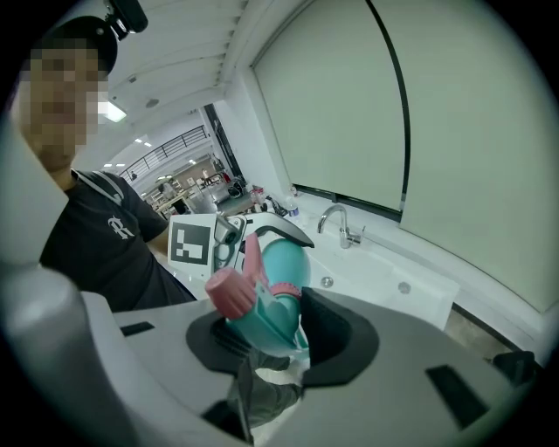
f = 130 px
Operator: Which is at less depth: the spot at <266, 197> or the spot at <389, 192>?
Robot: spot at <389, 192>
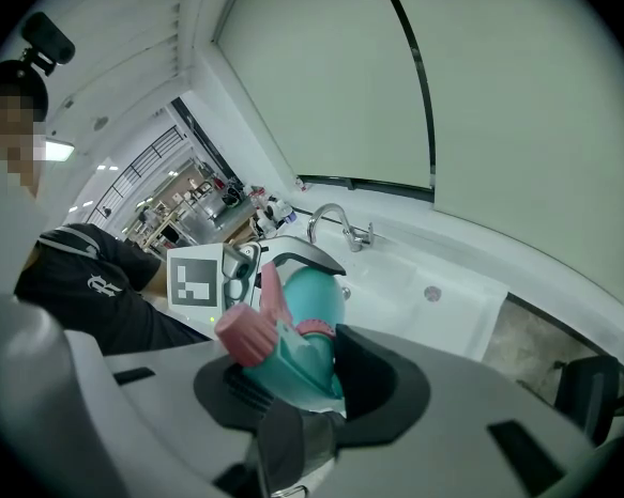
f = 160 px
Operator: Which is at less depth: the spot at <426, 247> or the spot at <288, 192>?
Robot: spot at <426, 247>
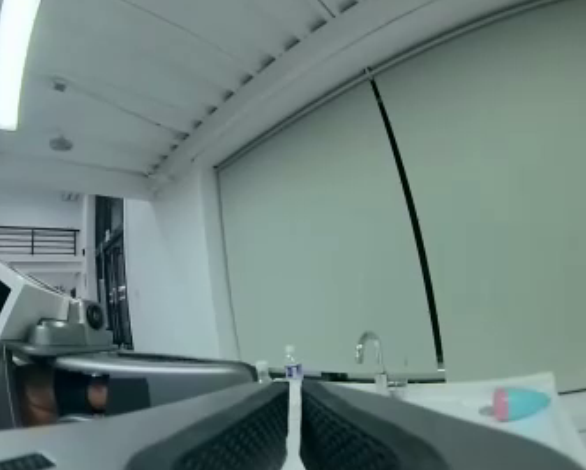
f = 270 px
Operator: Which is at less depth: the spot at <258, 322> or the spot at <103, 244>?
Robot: spot at <258, 322>
